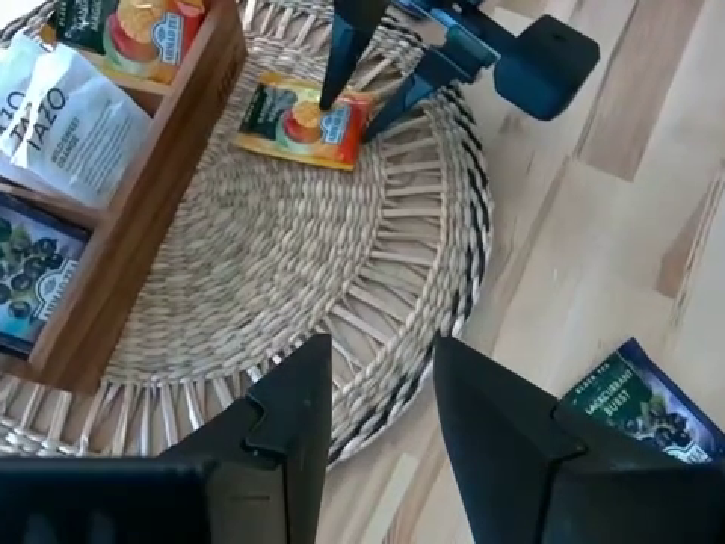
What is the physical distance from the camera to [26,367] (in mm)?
212

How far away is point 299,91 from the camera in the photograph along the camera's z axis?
1.036ft

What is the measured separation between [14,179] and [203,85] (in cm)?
11.0

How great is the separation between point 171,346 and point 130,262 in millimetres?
50

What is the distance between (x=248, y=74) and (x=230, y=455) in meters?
0.316

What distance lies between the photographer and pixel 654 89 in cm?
33.7

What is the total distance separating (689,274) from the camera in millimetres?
284

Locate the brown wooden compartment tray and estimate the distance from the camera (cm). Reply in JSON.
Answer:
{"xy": [148, 180], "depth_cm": 25.3}

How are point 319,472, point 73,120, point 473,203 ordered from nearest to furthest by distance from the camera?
point 319,472, point 73,120, point 473,203

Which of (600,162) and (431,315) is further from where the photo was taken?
(600,162)

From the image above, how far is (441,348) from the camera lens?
0.103 meters

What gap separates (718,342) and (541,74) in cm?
17.4

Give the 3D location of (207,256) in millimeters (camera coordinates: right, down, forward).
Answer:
(-89, -9, 279)

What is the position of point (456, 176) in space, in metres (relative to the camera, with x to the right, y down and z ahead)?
(0.057, -0.058, 0.299)

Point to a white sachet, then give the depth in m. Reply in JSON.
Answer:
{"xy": [41, 112], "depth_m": 0.219}

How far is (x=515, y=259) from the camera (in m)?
0.286

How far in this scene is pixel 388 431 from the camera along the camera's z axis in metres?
0.248

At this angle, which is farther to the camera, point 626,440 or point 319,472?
point 319,472

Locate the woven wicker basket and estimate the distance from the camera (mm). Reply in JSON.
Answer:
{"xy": [313, 287], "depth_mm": 273}

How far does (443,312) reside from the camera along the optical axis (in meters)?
0.267
